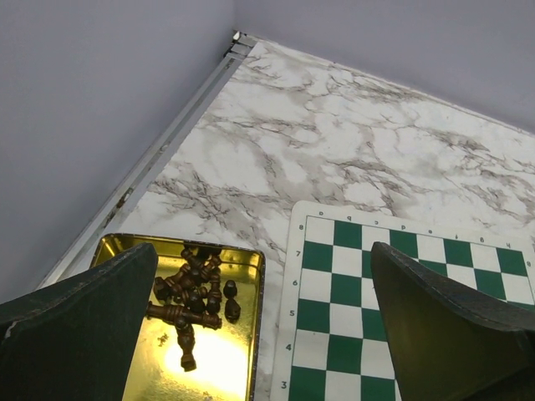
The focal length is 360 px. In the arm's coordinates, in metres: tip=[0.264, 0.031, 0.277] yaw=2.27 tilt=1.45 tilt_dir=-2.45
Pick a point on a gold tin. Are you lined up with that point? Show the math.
Gold tin: pixel (221, 380)
Where the gripper would land, going straight down: (239, 364)
Error right in the picture ≈ -0.018 m
Error up in the picture ≈ -0.015 m
Picture right, in the arm's axes = (cos(yaw), sin(yaw)) = (cos(2.27), sin(2.27)) = (-0.644, 0.765)
Picture up, in the arm's axes = (-sin(yaw), cos(yaw)) = (-0.765, -0.644)
Move = error right · picture right + error up · picture up = -0.018 · (-0.644, 0.765) + (-0.015) · (-0.765, -0.644) = (0.023, -0.004) m
Target = tip + move = (0.264, 0.031) + (0.023, -0.004) = (0.287, 0.027) m
Distance to move = √(0.023² + (-0.004)²) = 0.023 m
Lined up (within 0.02 m)? 0.023 ≥ 0.02, so no
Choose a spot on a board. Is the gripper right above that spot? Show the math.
Board: pixel (332, 357)
Where the gripper would land, going straight down: (239, 364)
Error right in the picture ≈ 0.098 m
Error up in the picture ≈ 0.009 m
Picture right, in the arm's axes = (cos(yaw), sin(yaw)) = (cos(2.27), sin(2.27)) = (-0.644, 0.765)
Picture up, in the arm's axes = (-sin(yaw), cos(yaw)) = (-0.765, -0.644)
Move = error right · picture right + error up · picture up = 0.098 · (-0.644, 0.765) + 0.009 · (-0.765, -0.644) = (-0.070, 0.069) m
Target = tip + move = (0.264, 0.031) + (-0.070, 0.069) = (0.194, 0.100) m
Distance to move = √((-0.070)² + 0.069²) = 0.098 m
Lined up (within 0.02 m)? 0.098 ≥ 0.02, so no
